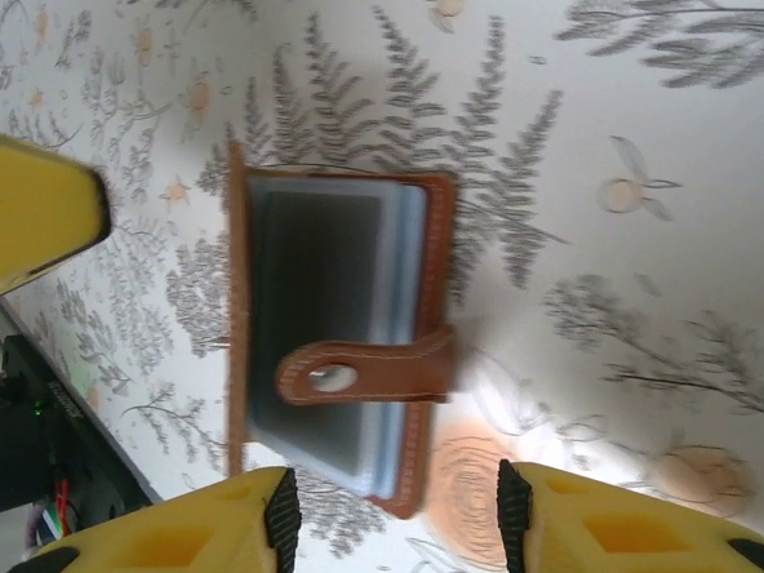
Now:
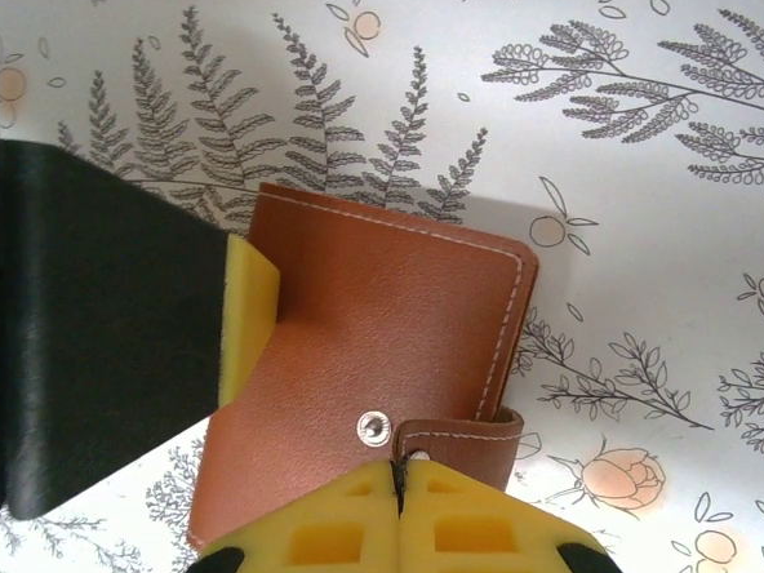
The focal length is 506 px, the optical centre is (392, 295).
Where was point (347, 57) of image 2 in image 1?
[435, 36]
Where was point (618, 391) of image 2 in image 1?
[699, 379]
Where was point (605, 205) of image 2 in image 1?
[691, 164]
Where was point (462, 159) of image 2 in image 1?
[531, 124]
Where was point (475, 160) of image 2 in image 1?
[549, 124]
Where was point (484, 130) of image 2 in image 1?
[558, 92]
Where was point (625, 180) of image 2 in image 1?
[716, 132]
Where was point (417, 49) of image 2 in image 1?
[495, 18]
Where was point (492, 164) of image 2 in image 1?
[565, 127]
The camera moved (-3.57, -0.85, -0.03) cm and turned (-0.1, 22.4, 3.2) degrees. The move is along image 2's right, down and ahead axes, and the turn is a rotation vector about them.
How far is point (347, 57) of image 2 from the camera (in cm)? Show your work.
Same point in image 1: (435, 36)
Lens distortion: small
Without the rotation = (435, 36) rotated by (0.1, -22.4, -3.2) degrees = (216, 25)
Shift in x = 216 - 347 = -131 px
Pixels from centre = 216 - 392 = -176 px
Depth = (focal length * move right - pixels from centre * move ahead) / shift = (506 * (-3.57) - (-176) * (-0.03)) / (-131) = (-1806.42 - 5.28) / (-131) = -1811.7 / (-131) = 13.8 cm
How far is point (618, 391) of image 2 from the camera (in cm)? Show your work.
Same point in image 1: (699, 379)
Lens distortion: small
Without the rotation = (699, 379) rotated by (0.1, -22.4, -3.2) degrees = (474, 357)
Shift in x = 474 - 618 = -144 px
Pixels from centre = 474 - 392 = 82 px
Depth = (focal length * move right - pixels from centre * move ahead) / shift = (506 * (-3.57) - 82 * (-0.03)) / (-144) = (-1806.42 - (-2.46)) / (-144) = -1803.96 / (-144) = 12.5 cm
